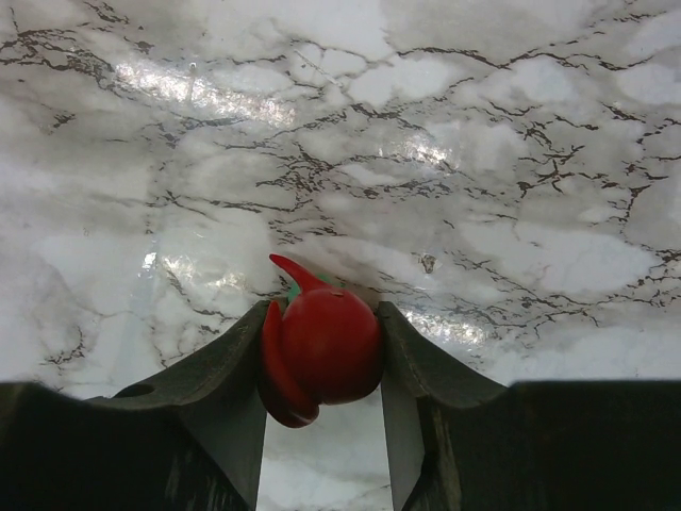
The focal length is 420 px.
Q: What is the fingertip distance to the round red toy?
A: 40 mm
